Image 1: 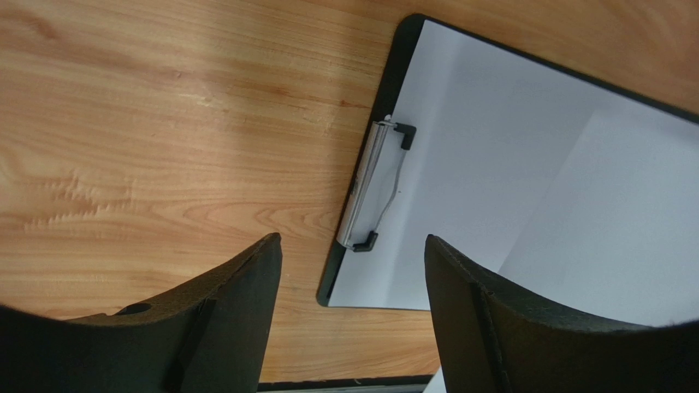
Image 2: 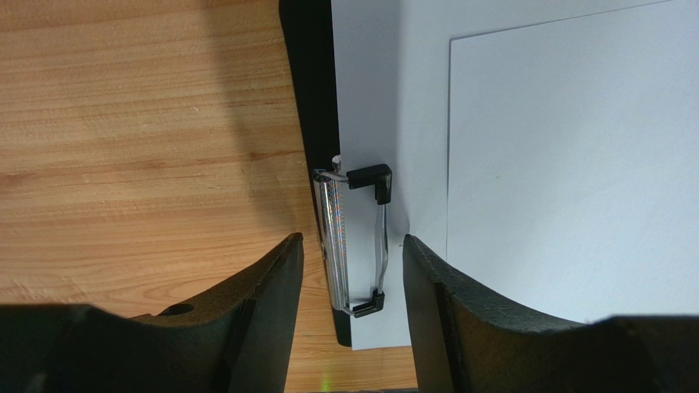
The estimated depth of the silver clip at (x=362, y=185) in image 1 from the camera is 239 millimetres.
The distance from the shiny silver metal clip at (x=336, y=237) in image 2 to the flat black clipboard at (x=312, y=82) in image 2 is 66 millimetres.
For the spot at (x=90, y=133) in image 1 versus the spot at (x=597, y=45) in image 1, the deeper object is the spot at (x=597, y=45) in image 1.
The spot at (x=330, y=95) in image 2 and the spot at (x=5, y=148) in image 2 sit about 116 millimetres from each other.
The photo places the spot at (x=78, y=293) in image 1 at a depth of 231 millimetres.
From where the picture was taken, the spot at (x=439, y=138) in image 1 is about 239 millimetres away.
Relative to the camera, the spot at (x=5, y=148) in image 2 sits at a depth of 123 millimetres.
